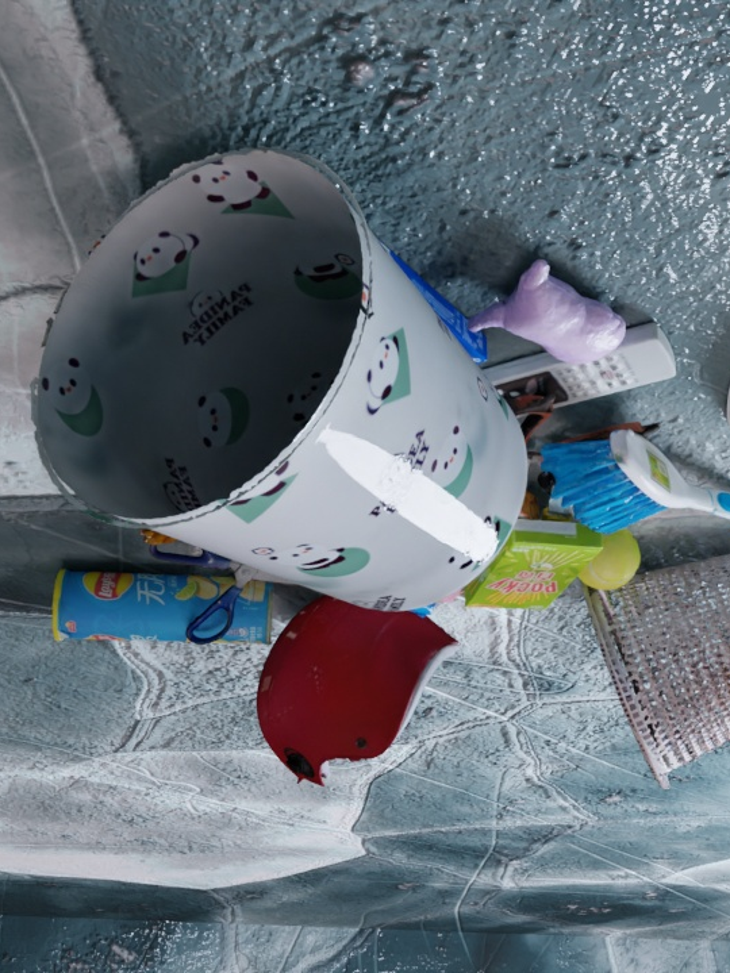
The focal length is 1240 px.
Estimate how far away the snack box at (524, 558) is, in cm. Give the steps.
Opposite edges: (465, 603), (603, 537)
True span across the view ≈ 14.1 cm
Span in pixels = sqrt((603 - 465)^2 + (603 - 537)^2) = 153 px
Depth = focal length * true span / span in pixels = 1240 * 14.1 / 153 = 114.3 cm
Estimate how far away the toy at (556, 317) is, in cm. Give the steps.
Opposite edges: (521, 274), (620, 345)
True span across the view ≈ 8.6 cm
Span in pixels = sqrt((620 - 521)^2 + (345 - 274)^2) = 122 px
Depth = focal length * true span / span in pixels = 1240 * 8.6 / 122 = 87.4 cm
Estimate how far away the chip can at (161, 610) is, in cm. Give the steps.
Opposite edges: (51, 605), (269, 606)
True span across the view ≈ 21.8 cm
Span in pixels = sqrt((269 - 51)^2 + (606 - 605)^2) = 218 px
Depth = focal length * true span / span in pixels = 1240 * 21.8 / 218 = 124.0 cm
